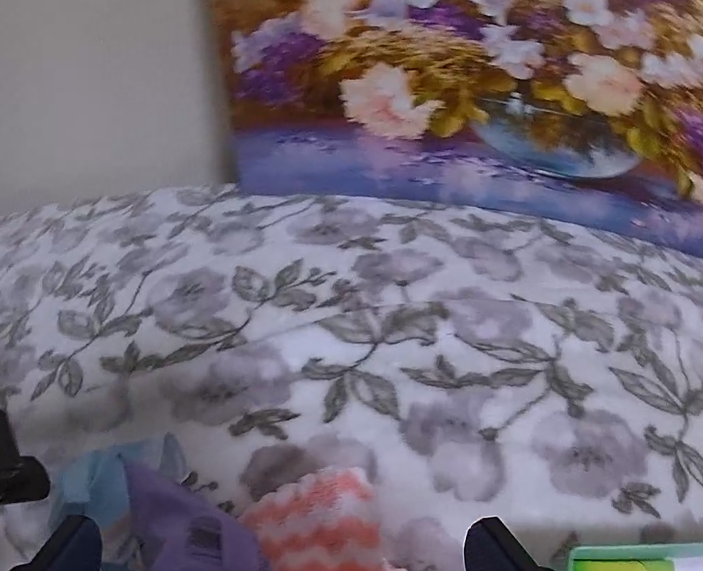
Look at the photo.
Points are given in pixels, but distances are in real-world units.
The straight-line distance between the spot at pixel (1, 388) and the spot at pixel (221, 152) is 0.352 metres.
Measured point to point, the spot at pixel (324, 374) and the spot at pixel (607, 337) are 0.202 metres apart.
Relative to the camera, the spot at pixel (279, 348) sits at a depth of 0.255 metres.
